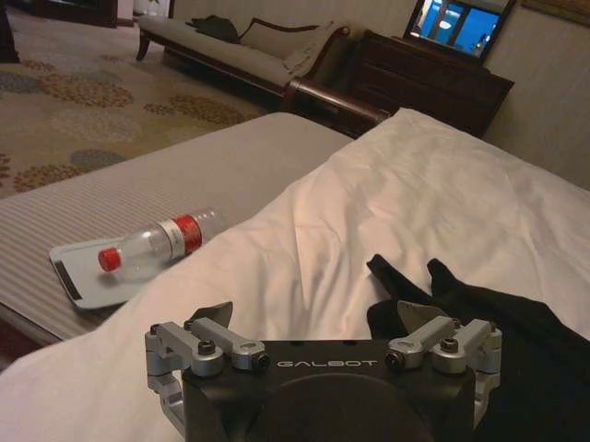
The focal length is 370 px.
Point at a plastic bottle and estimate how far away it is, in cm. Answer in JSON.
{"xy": [144, 252], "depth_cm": 54.6}
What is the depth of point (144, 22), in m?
2.989
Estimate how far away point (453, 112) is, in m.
2.640
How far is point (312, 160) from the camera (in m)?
1.197
